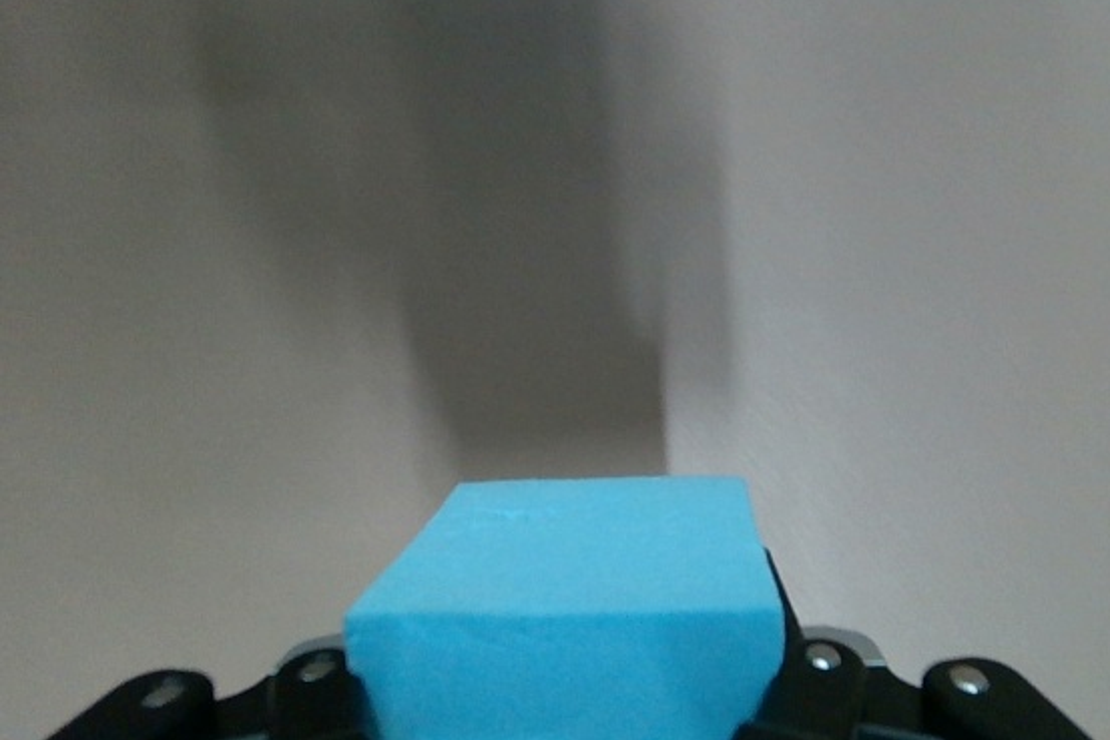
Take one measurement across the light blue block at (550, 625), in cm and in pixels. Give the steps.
Real size ≈ 5.8 cm
Endpoints: (346, 625), (781, 625)
Size in pixels = 781 - 346 = 435 px
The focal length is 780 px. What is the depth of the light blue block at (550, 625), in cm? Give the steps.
Depth = focal length × real size / size in pixels = 780 × 5.8 / 435 = 10.4 cm
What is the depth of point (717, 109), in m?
0.226
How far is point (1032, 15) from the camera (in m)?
0.227
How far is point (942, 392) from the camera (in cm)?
23.5
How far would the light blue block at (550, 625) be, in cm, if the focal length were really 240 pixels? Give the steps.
Depth = focal length × real size / size in pixels = 240 × 5.8 / 435 = 3.2 cm
